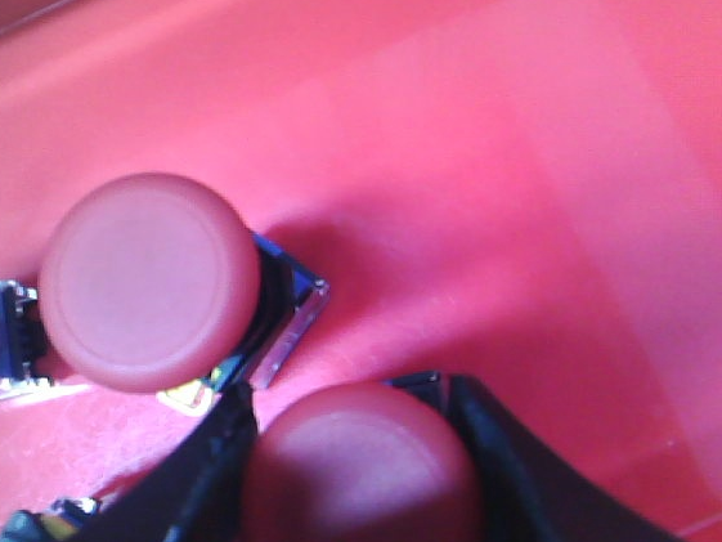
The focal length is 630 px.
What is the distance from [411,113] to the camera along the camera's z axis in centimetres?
19.2

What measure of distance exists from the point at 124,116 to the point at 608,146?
0.491 feet

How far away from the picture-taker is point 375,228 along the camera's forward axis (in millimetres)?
186

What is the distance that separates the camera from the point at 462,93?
191mm

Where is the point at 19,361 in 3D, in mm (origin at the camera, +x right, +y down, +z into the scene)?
(-93, 24, 172)

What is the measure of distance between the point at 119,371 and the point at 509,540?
6.7 cm

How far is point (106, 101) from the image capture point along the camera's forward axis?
205 mm

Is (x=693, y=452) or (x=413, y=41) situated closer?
(x=693, y=452)

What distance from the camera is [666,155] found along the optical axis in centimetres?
17.9

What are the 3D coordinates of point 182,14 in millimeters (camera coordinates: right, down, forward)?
(-59, -84, 207)

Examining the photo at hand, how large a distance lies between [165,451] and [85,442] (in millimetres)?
24

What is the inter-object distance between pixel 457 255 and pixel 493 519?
4.05 inches

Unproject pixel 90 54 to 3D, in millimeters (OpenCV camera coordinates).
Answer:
(-89, -71, 208)

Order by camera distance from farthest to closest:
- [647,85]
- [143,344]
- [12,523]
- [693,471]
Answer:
[647,85] → [693,471] → [12,523] → [143,344]

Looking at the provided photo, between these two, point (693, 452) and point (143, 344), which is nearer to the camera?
point (143, 344)

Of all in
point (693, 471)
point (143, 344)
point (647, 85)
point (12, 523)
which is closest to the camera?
point (143, 344)

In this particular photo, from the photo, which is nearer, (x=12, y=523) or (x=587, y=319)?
(x=12, y=523)

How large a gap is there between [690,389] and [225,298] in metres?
0.13

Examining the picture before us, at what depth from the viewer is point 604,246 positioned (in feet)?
0.58

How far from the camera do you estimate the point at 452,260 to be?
0.18 metres

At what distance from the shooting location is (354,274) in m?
0.18

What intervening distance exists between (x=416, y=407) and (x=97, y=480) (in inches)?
4.92

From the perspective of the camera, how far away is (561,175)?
182mm
